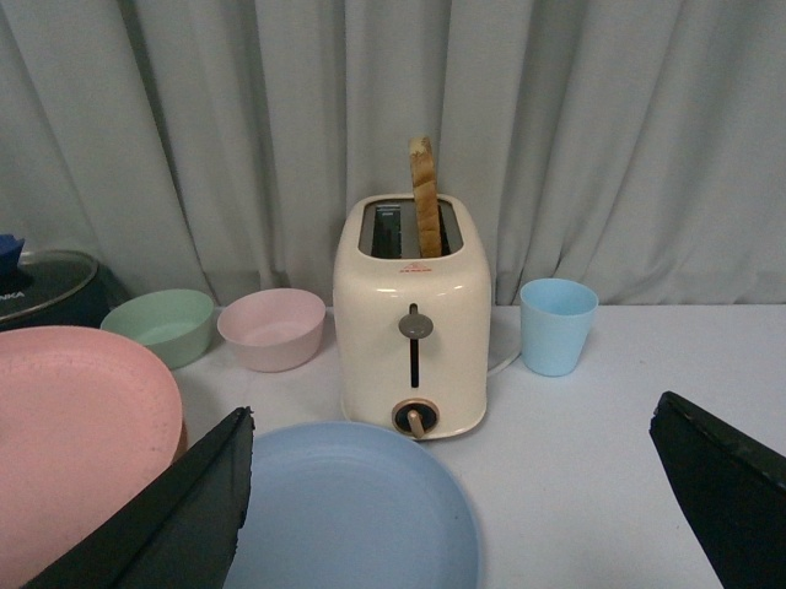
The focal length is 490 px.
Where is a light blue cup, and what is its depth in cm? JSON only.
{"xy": [556, 324], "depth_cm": 46.9}
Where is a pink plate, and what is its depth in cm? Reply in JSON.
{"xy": [73, 443], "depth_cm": 39.2}
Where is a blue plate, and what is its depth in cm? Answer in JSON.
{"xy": [349, 508], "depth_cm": 37.2}
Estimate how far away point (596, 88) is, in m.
0.45
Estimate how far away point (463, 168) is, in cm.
49.9
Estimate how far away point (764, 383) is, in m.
0.50
